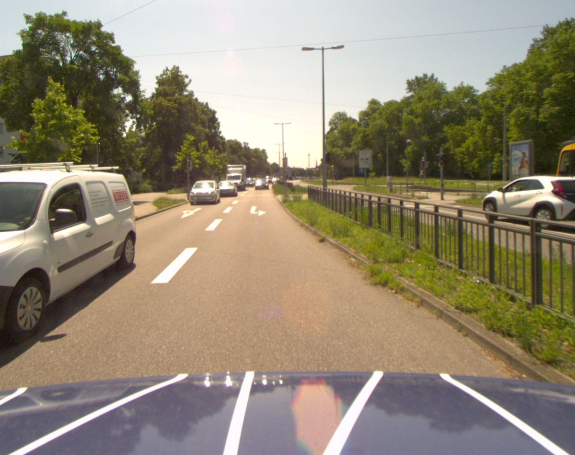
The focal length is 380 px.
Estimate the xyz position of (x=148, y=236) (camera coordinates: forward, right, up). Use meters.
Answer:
(11.37, -4.35, -0.27)

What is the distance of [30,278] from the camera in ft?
12.0

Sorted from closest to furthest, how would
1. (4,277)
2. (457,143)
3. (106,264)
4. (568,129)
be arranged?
(4,277)
(106,264)
(568,129)
(457,143)

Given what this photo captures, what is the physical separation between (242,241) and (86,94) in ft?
81.4

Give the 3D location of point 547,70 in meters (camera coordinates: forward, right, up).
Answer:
(56.66, 37.04, 22.86)

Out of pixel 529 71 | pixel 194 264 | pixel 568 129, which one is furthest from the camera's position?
pixel 529 71

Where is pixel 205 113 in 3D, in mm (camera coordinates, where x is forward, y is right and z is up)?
(62038, -14497, 19401)

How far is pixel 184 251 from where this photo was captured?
8.83 m

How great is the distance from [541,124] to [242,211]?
2499 inches

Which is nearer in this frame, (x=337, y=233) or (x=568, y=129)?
(x=337, y=233)

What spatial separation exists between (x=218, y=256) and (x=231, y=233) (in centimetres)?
336

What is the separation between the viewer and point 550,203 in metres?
11.1

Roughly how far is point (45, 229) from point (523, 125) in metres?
66.9

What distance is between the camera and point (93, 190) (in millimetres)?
5470

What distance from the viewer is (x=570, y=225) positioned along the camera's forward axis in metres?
11.0

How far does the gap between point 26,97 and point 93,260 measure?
26.8 m

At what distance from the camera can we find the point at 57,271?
4.25m

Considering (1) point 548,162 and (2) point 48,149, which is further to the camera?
(1) point 548,162

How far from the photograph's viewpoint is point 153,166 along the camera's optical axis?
194 ft

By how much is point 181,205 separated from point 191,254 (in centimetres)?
1483

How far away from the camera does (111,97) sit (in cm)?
2442

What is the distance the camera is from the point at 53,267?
4.14m
